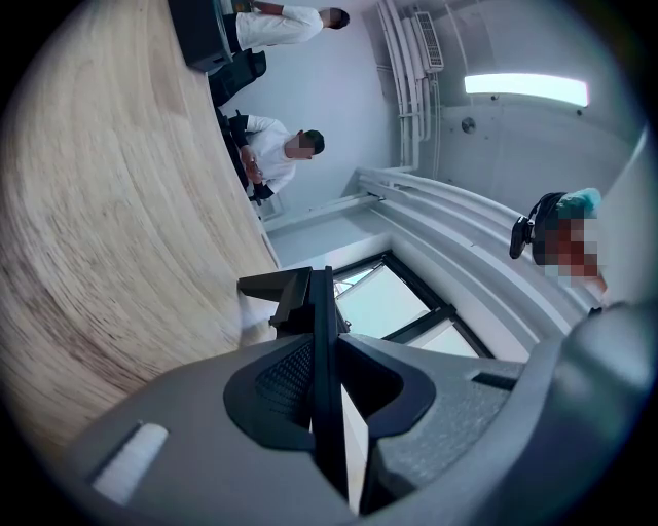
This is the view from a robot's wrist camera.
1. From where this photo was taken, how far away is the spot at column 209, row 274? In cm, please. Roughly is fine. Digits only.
12
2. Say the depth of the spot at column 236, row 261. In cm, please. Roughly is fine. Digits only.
19
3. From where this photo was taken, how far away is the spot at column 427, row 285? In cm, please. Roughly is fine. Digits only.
128
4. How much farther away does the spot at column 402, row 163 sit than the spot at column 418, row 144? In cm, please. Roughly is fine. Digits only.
32
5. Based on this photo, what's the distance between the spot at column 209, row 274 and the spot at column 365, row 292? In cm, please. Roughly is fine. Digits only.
165
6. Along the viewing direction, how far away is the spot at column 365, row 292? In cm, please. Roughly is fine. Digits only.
165
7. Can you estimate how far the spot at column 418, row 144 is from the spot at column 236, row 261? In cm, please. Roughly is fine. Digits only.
264
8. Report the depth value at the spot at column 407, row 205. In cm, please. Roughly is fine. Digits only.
143
